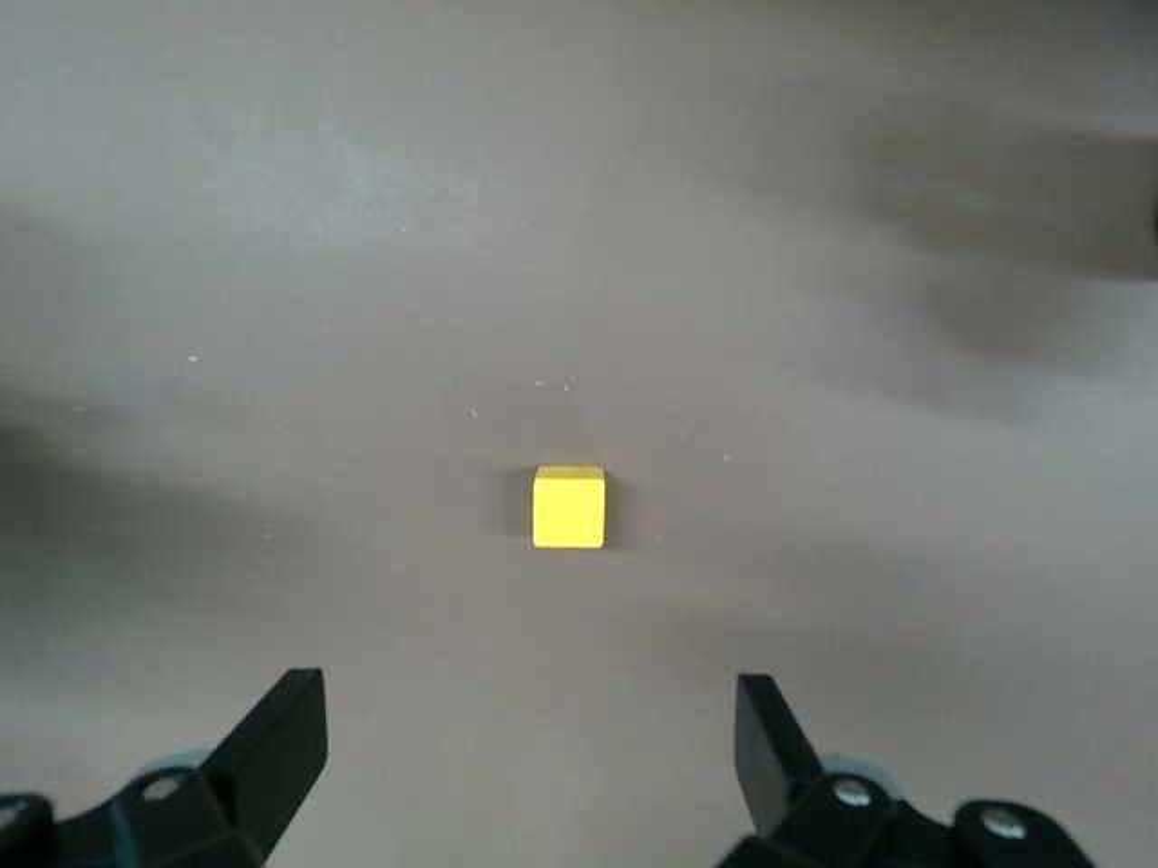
| the yellow block at (569, 507) width, estimated | 0.052 m |
